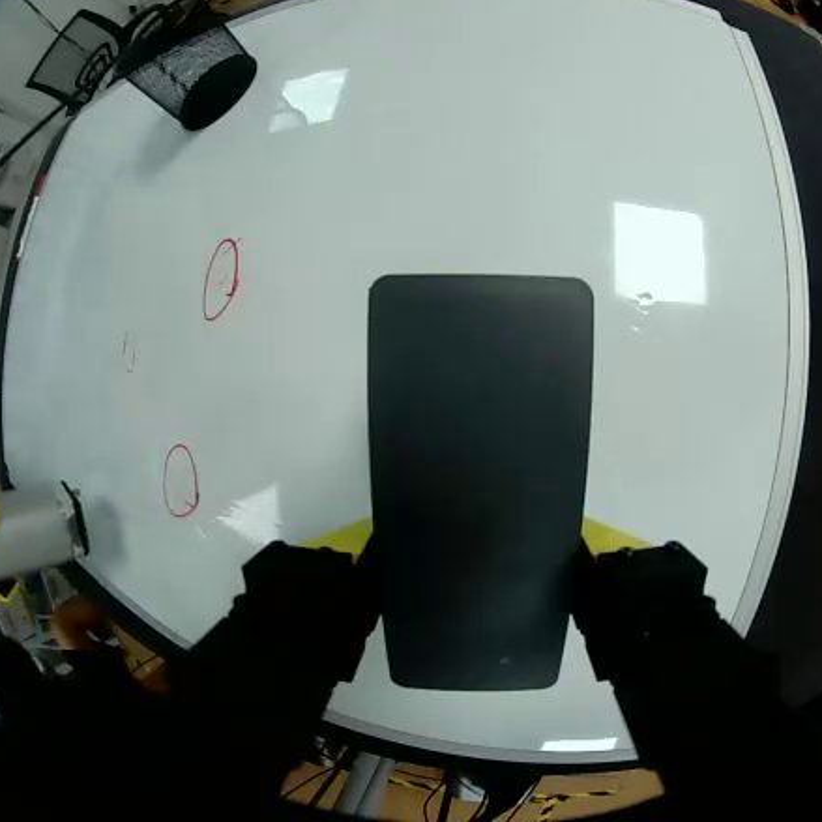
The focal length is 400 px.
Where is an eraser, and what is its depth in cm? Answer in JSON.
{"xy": [478, 467], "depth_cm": 8.4}
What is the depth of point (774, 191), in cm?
16.6
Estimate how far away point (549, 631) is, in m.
0.085
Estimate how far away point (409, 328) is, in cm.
8.3
